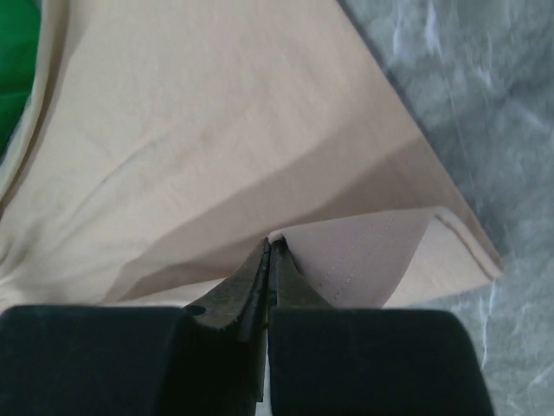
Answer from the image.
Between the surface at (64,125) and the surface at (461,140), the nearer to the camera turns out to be the surface at (461,140).
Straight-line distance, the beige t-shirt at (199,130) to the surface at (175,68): 4.2 centimeters.
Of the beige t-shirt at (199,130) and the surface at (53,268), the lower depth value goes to the beige t-shirt at (199,130).
